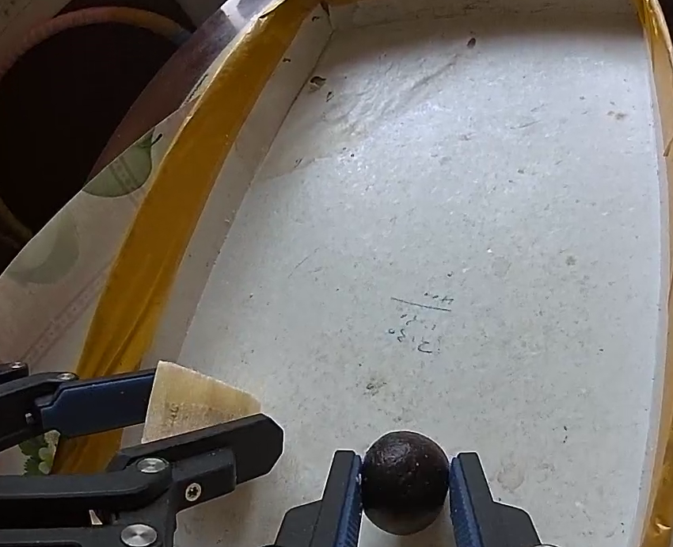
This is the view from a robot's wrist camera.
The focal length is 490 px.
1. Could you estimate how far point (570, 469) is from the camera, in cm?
11.5 cm
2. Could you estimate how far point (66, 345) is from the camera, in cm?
23.7 cm
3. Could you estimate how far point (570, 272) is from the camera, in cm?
14.5 cm
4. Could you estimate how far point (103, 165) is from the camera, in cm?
43.8 cm
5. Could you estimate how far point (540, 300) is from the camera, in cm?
14.5 cm
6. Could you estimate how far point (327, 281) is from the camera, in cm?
18.7 cm
